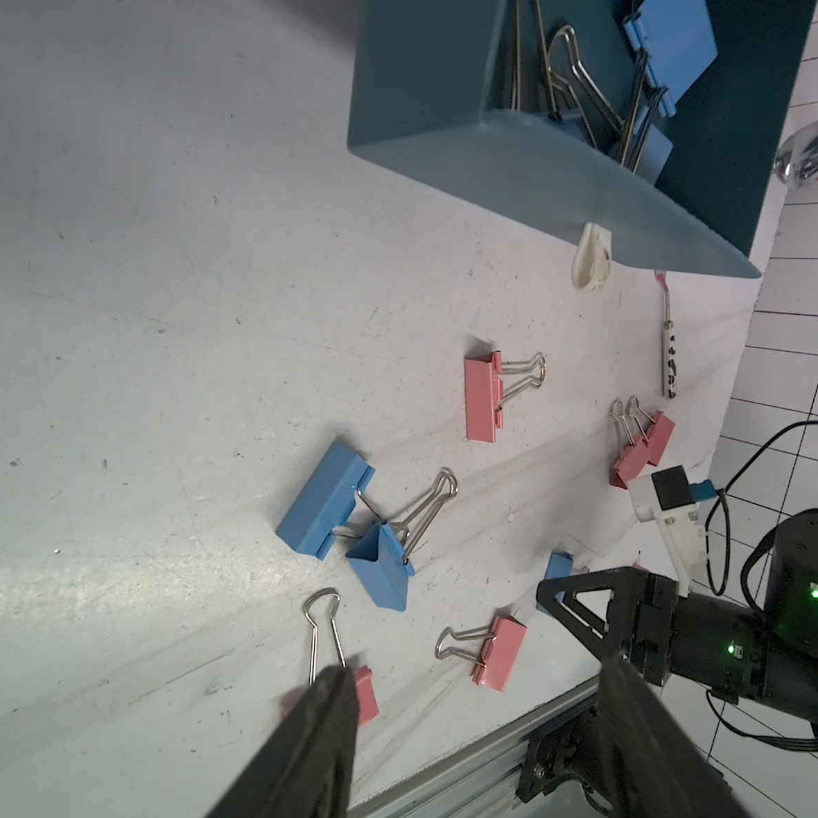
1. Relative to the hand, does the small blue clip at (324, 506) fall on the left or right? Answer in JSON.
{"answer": "left"}
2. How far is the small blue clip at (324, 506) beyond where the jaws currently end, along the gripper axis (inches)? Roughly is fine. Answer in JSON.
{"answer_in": 5}
